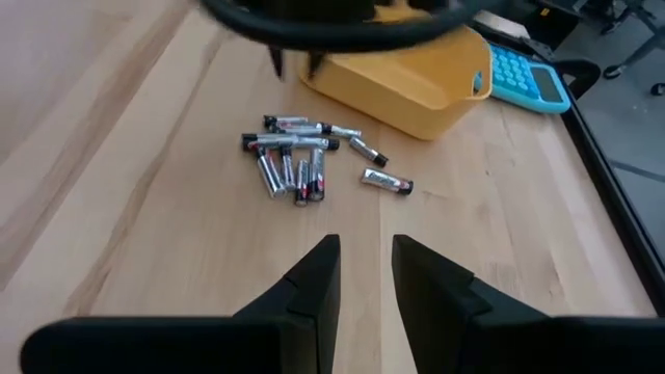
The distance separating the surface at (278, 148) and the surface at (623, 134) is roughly 124 in.
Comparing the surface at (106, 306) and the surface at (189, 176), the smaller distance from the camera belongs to the surface at (106, 306).
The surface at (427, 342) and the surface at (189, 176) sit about 10 in from each other.
